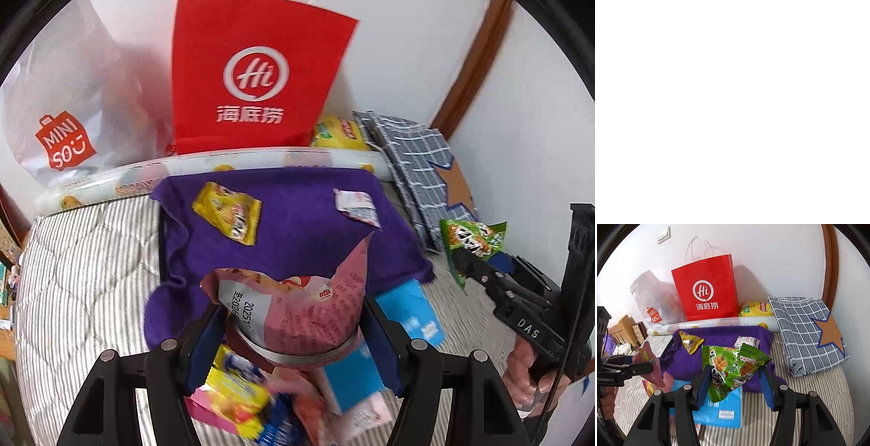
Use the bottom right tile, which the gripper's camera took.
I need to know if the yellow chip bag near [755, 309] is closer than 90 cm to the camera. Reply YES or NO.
YES
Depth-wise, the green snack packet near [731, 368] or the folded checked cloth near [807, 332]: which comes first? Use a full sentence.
Of the green snack packet near [731, 368] and the folded checked cloth near [807, 332], the shallower in depth is the green snack packet.
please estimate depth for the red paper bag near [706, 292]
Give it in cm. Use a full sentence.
The red paper bag near [706, 292] appears at a camera distance of 34.3 cm.
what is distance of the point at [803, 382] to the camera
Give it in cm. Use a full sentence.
In camera coordinates, the point at [803, 382] has a depth of 21.7 cm.
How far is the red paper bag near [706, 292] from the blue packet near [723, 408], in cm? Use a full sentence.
Measured point to point, the red paper bag near [706, 292] and the blue packet near [723, 408] are 35.9 cm apart.
